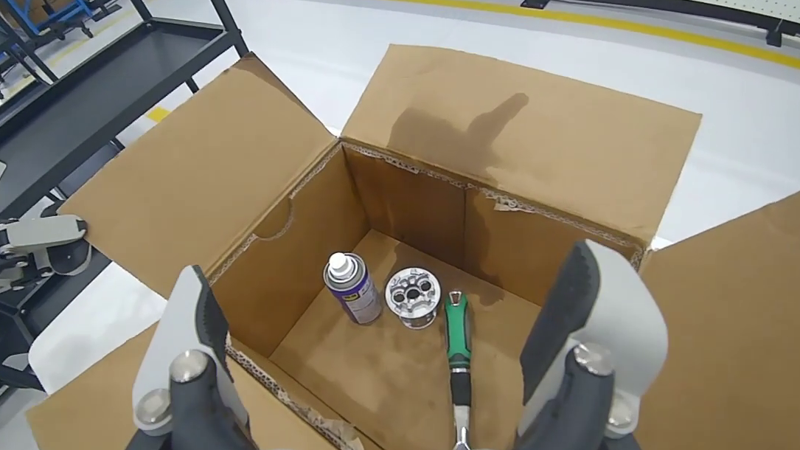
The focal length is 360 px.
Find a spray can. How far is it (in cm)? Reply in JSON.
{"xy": [352, 290], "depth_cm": 34.6}
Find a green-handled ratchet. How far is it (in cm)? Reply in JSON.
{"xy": [457, 348], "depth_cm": 36.1}
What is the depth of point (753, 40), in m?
1.574
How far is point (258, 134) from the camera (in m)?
0.344
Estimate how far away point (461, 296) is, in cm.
39.2
